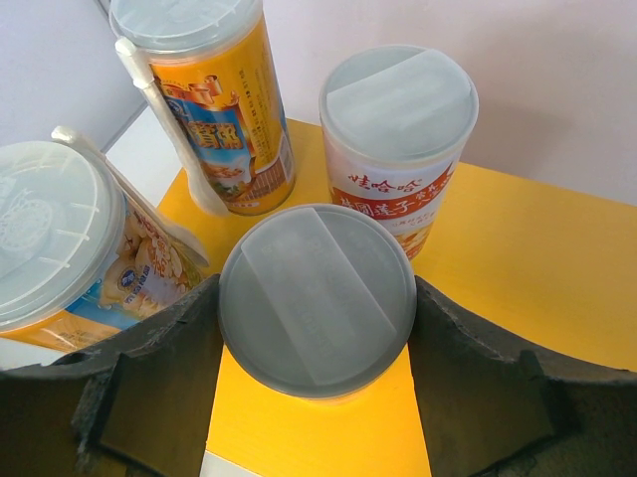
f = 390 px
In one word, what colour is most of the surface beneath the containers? Yellow
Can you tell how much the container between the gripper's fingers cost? No, the photo doesn't show its price.
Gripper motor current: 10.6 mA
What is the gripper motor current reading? The gripper motor current is 10.6 mA.
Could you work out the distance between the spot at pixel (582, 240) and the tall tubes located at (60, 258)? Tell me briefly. Close to 28.9cm.
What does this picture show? A dark gripper is around a container with a greyish lid, with three other lidded, printed containers nearby on a yellow-orange surface beside a pale wall.
